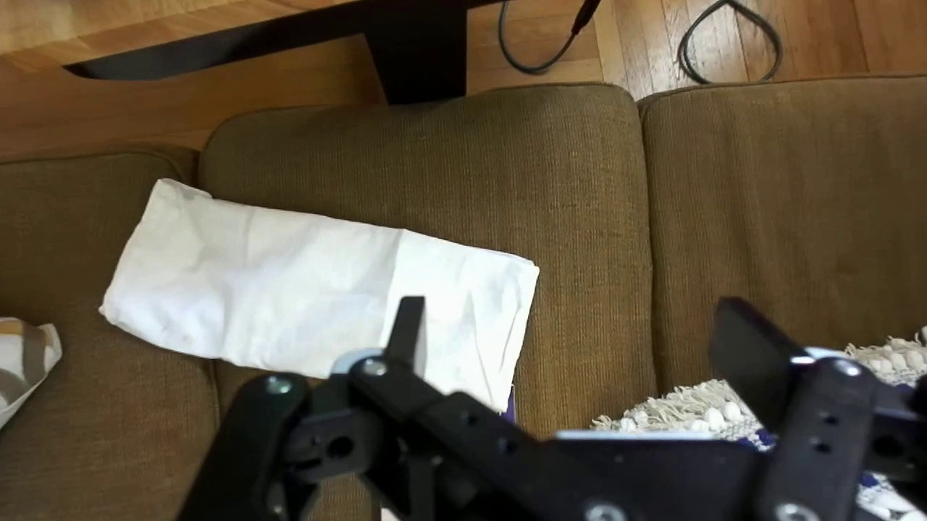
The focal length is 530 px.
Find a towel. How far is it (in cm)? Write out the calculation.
Pixel: (311, 282)
Opposite edges: (121, 255), (522, 340)
Size in the image = √((522 - 121)² + (340 - 255)²) = 410 px
Actual size ≈ 45.8 cm
Depth = focal length × actual size / size in the image = 530 × 45.8 / 410 = 59.2 cm
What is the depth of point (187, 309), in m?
0.61
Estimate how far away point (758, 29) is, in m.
1.15
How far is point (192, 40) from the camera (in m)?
0.43
